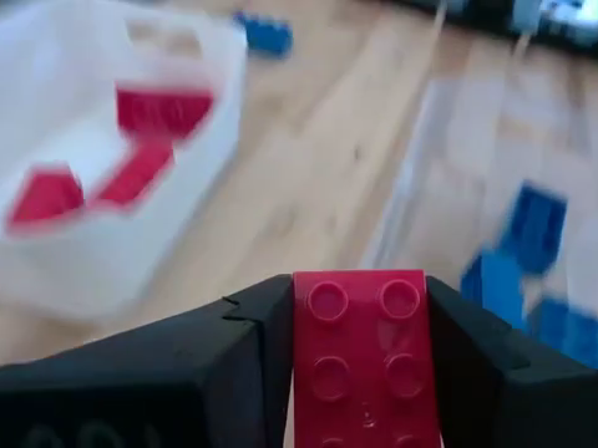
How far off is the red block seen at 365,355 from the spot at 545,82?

48.3 centimetres

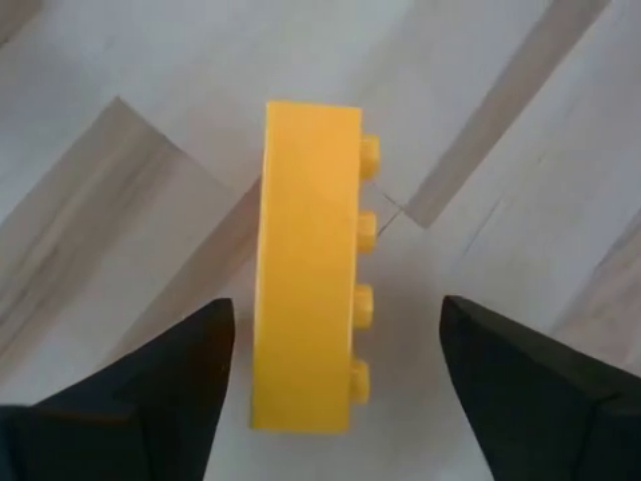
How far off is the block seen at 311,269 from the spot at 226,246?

3.2 centimetres

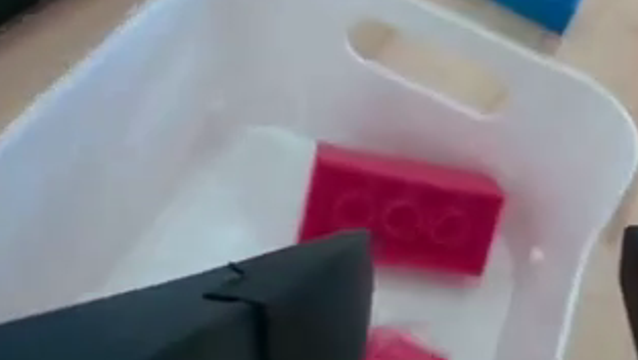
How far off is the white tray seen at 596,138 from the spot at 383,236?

7.7 centimetres

